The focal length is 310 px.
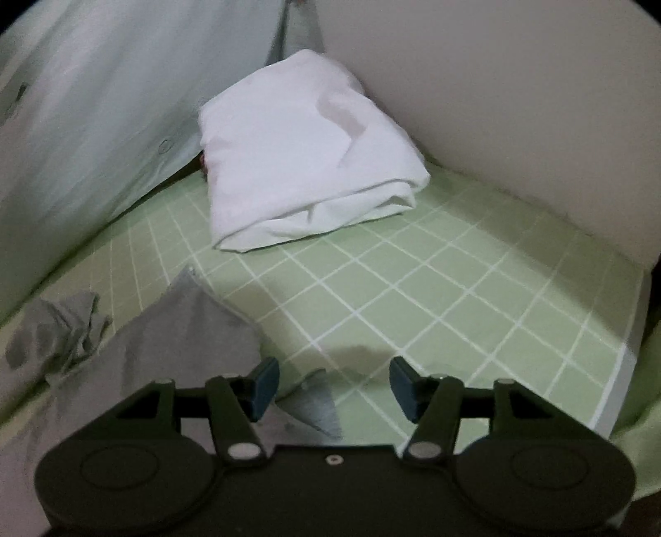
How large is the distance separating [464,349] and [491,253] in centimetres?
10.6

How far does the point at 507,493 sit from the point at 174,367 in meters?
0.23

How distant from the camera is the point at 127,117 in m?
0.33

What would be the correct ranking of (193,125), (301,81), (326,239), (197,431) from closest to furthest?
(197,431) < (326,239) < (301,81) < (193,125)

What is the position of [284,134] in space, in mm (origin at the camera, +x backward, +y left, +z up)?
(-306, 59, 168)

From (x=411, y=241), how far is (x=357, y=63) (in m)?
0.31

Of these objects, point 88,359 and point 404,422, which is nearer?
point 404,422

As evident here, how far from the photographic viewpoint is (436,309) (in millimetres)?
213

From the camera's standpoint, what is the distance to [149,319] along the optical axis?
0.814 ft

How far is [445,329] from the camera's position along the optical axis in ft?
0.65

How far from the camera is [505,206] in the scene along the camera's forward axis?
29.4 centimetres

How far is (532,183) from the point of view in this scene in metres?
0.28

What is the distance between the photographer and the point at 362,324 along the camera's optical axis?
21.3 cm

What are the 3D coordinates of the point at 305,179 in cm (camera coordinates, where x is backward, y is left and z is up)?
(-27.7, 3.1, 10.1)

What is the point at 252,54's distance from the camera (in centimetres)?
38.5

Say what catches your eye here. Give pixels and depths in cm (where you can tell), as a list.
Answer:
- quilt [83, 124]
- folded cloth [298, 165]: 28.4 cm

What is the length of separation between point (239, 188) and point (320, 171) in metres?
0.08

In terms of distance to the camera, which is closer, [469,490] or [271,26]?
[469,490]
